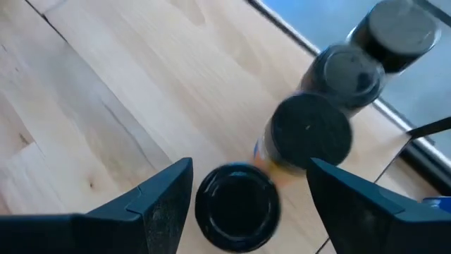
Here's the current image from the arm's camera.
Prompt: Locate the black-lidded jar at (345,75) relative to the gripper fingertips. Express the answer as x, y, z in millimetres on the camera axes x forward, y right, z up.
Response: (28, 60, 50)

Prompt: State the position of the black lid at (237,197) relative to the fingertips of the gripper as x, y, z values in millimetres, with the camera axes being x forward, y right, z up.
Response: (3, -7, -16)

